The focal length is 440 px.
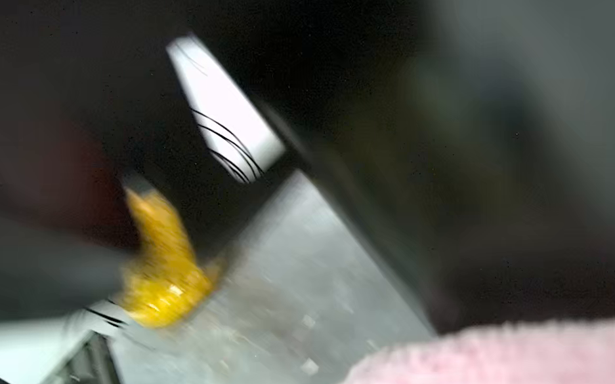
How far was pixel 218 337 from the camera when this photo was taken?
44.9 cm

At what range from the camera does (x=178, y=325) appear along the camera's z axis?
525mm

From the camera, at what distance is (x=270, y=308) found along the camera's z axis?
42.5cm

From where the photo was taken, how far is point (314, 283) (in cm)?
40.5

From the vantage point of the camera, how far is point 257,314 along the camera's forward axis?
16.95 inches

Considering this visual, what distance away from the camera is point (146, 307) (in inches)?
20.16

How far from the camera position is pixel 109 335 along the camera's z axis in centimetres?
64.5
